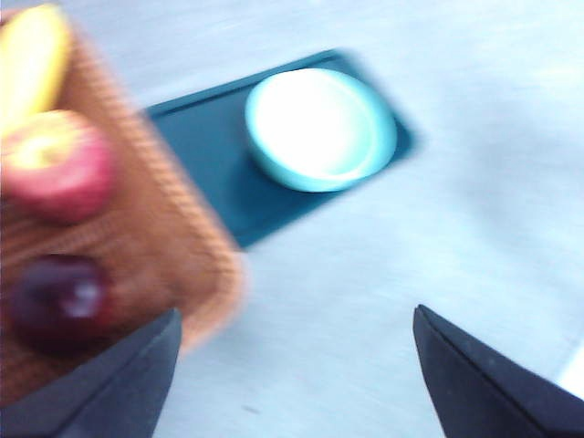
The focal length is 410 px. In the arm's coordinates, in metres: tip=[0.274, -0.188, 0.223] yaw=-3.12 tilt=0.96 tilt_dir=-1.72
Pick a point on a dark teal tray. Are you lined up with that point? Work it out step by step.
Dark teal tray: at (202, 123)
Where the gripper would land if lowered vertically: (234, 420)
Error right in the picture ≈ -0.054 m
Error up in the picture ≈ 0.252 m
Picture right, in the arm's axes = (cos(yaw), sin(yaw)) = (cos(-3.12), sin(-3.12)) = (-1.000, -0.022)
Picture up, in the arm's axes = (-sin(yaw), cos(yaw)) = (0.022, -1.000)
Move = error right × picture right + error up × picture up = -0.054 × (-1.000, -0.022) + 0.252 × (0.022, -1.000) = (0.060, -0.251) m
Target = tip + move = (0.274, -0.188) + (0.060, -0.251) = (0.334, -0.439) m
Length of the move = √(0.060² + (-0.251)²) = 0.258 m
Lined up (within 0.02 m)? 0.258 ≥ 0.02, so no
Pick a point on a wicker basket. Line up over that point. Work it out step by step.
Wicker basket: at (162, 245)
Where the gripper would land if lowered vertically: (234, 420)
Error right in the picture ≈ -0.065 m
Error up in the picture ≈ 0.109 m
Picture right, in the arm's axes = (cos(yaw), sin(yaw)) = (cos(-3.12), sin(-3.12)) = (-1.000, -0.022)
Picture up, in the arm's axes = (-sin(yaw), cos(yaw)) = (0.022, -1.000)
Move = error right × picture right + error up × picture up = -0.065 × (-1.000, -0.022) + 0.109 × (0.022, -1.000) = (0.067, -0.108) m
Target = tip + move = (0.274, -0.188) + (0.067, -0.108) = (0.341, -0.296) m
Length of the move = √(0.067² + (-0.108)²) = 0.127 m
Already lined up (within 0.02 m)? 0.127 ≥ 0.02, so no
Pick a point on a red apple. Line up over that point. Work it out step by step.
Red apple: at (57, 159)
Where the gripper would land if lowered vertically: (234, 420)
Error right in the picture ≈ -0.130 m
Error up in the picture ≈ 0.134 m
Picture right, in the arm's axes = (cos(yaw), sin(yaw)) = (cos(-3.12), sin(-3.12)) = (-1.000, -0.022)
Picture up, in the arm's axes = (-sin(yaw), cos(yaw)) = (0.022, -1.000)
Move = error right × picture right + error up × picture up = -0.130 × (-1.000, -0.022) + 0.134 × (0.022, -1.000) = (0.133, -0.131) m
Target = tip + move = (0.274, -0.188) + (0.133, -0.131) = (0.407, -0.319) m
Length of the move = √(0.133² + (-0.131)²) = 0.187 m
Already lined up (within 0.02 m)? 0.187 ≥ 0.02, so no
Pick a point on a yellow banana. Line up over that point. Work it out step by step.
Yellow banana: at (35, 38)
Where the gripper would land if lowered vertically: (234, 420)
Error right in the picture ≈ -0.169 m
Error up in the picture ≈ 0.228 m
Picture right, in the arm's axes = (cos(yaw), sin(yaw)) = (cos(-3.12), sin(-3.12)) = (-1.000, -0.022)
Picture up, in the arm's axes = (-sin(yaw), cos(yaw)) = (0.022, -1.000)
Move = error right × picture right + error up × picture up = -0.169 × (-1.000, -0.022) + 0.228 × (0.022, -1.000) = (0.174, -0.224) m
Target = tip + move = (0.274, -0.188) + (0.174, -0.224) = (0.448, -0.412) m
Length of the move = √(0.174² + (-0.224)²) = 0.284 m
Already lined up (within 0.02 m)? 0.284 ≥ 0.02, so no
